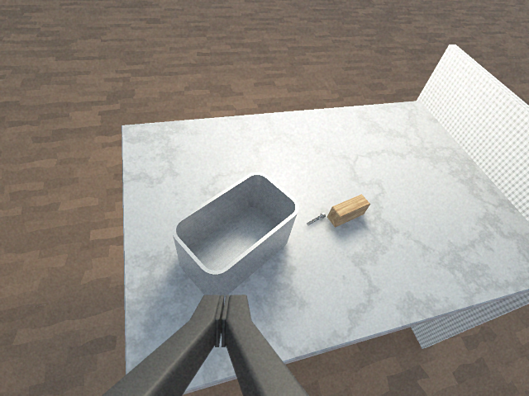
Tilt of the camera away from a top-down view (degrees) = 38
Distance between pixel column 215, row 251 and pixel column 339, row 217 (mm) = 239
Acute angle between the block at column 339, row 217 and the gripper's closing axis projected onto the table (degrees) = 28
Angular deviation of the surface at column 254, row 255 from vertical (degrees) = 0
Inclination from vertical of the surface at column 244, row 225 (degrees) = 90
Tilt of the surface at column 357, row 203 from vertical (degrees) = 89
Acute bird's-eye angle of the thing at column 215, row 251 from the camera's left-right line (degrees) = 44
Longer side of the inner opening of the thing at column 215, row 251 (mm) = 180
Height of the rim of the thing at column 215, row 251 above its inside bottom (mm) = 97
